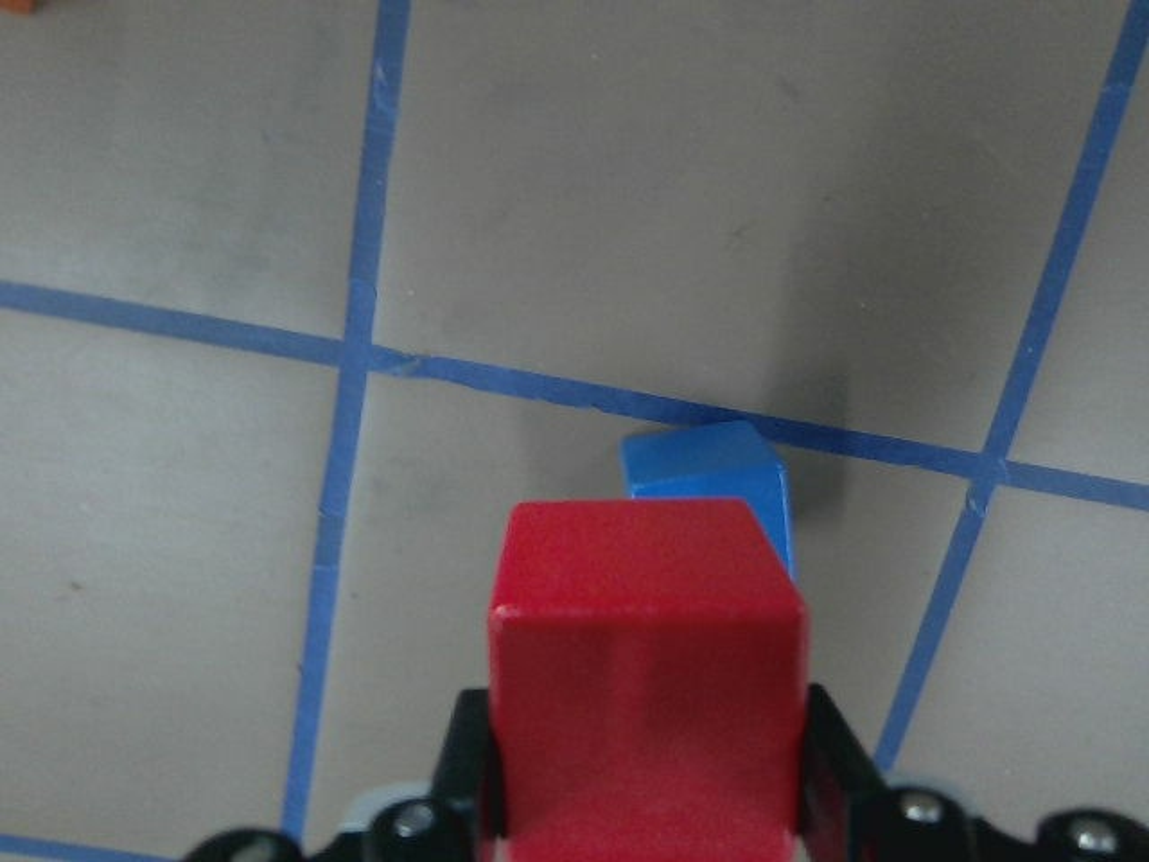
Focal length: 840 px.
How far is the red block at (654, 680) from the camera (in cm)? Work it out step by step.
Real span ≈ 5.0 cm
Endpoints: (491, 680), (805, 680)
Apparent span = 805 - 491 = 314 px
Distance from the camera = focal length × real span / apparent span = 840 × 5.0 / 314 = 13.4 cm
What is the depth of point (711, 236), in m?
0.286
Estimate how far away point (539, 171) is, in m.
0.279
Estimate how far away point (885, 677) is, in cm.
33.7
